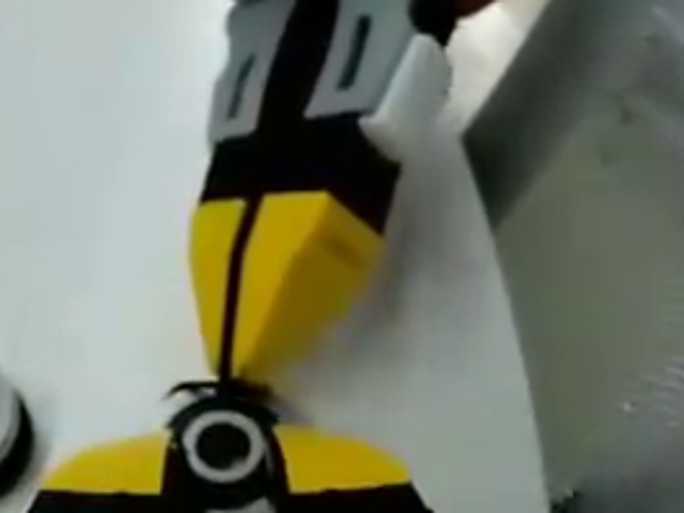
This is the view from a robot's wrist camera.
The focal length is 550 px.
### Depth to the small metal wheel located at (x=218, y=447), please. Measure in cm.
12.6 centimetres.

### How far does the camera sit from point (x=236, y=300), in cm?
13.5 centimetres.

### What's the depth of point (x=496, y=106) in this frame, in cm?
26.3 centimetres.

